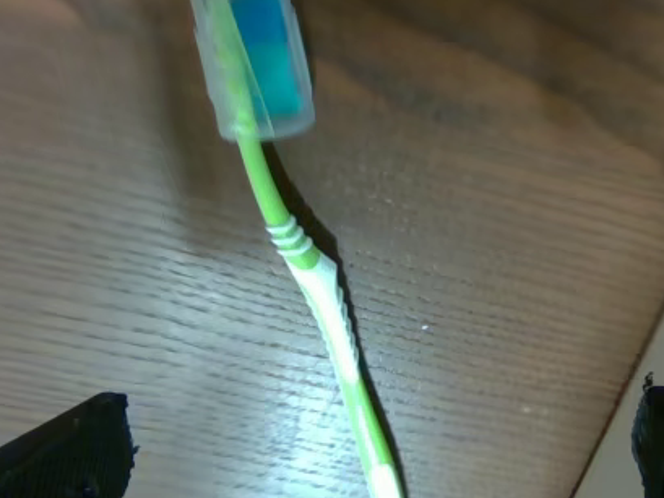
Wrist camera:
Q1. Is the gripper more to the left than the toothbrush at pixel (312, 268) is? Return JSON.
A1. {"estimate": false}

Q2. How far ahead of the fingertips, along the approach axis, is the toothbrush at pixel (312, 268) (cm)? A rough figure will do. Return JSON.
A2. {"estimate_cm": 6}

